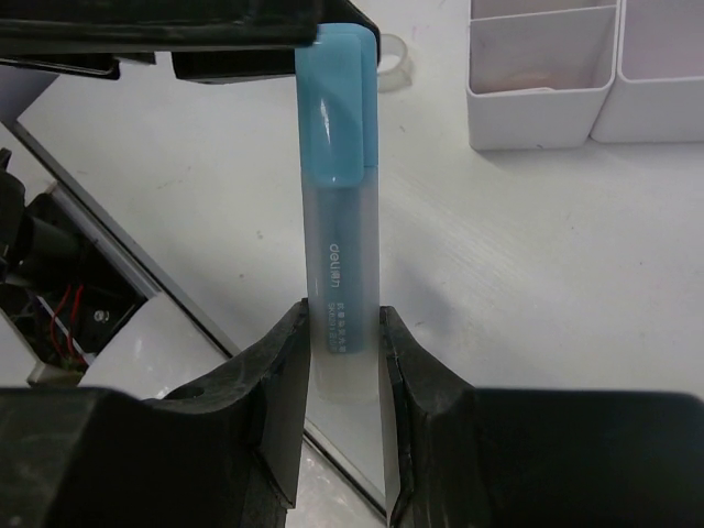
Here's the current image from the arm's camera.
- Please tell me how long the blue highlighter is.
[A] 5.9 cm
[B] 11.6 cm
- B
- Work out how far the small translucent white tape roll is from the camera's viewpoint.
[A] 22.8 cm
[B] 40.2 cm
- B
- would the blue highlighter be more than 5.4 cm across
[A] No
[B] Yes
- A
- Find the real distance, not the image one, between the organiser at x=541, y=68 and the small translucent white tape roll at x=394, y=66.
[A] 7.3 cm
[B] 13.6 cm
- B
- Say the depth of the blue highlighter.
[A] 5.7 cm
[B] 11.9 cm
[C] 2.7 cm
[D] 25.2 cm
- B
